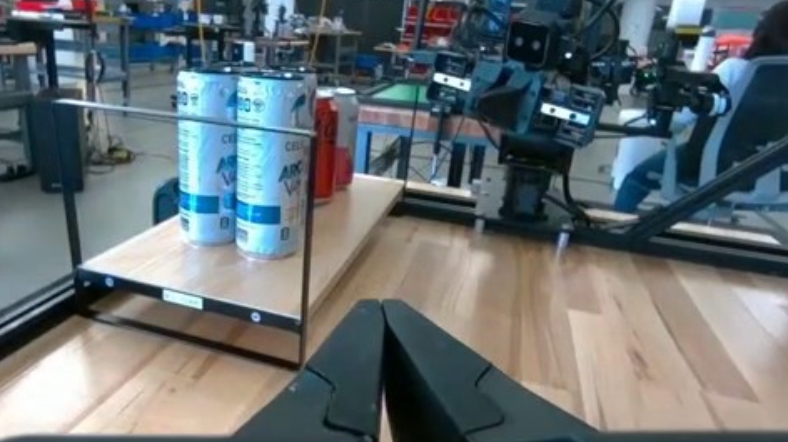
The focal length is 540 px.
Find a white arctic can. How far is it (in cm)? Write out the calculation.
Position in the image: (206, 85)
Opposite edges: (207, 70), (207, 244)
Span in the image = 244 - 70 = 174 px
Physical span ≈ 15.3 cm
Distance = focal length · physical span / span in the image = 540 · 15.3 / 174 = 47.5 cm
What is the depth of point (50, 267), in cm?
242.1
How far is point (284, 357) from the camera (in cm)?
42.0
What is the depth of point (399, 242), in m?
0.669
